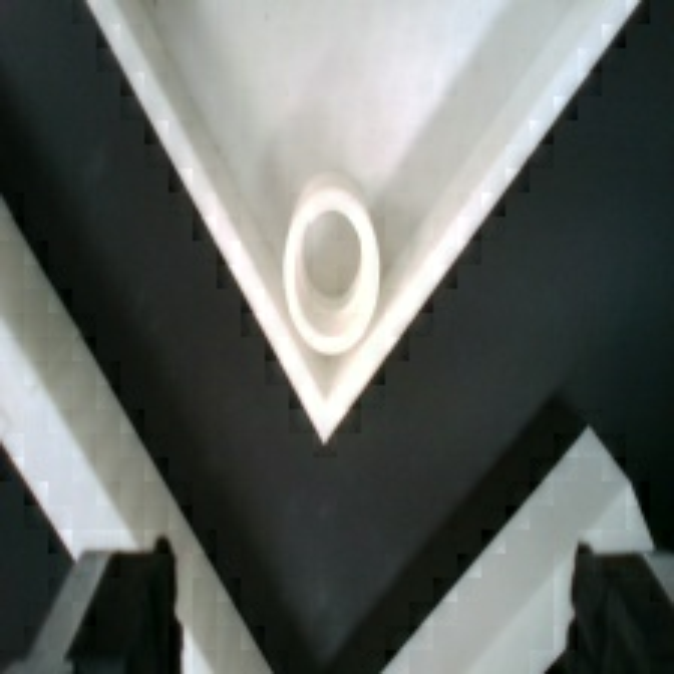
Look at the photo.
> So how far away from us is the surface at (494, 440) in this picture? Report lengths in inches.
Around 8 in
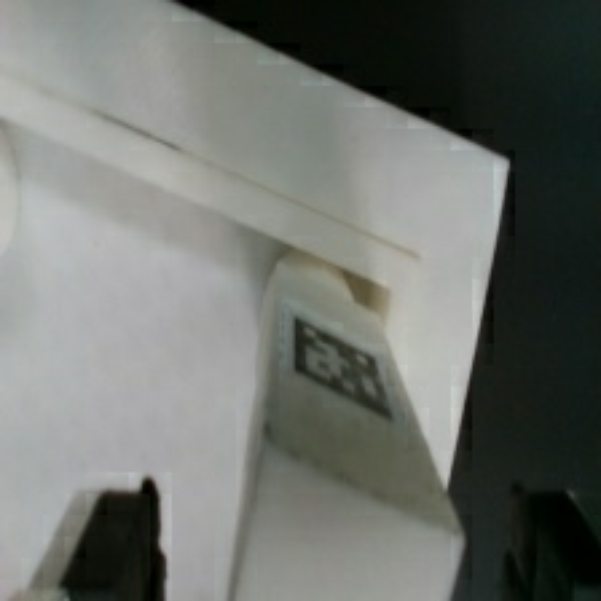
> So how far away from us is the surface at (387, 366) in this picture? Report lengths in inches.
Around 4 in
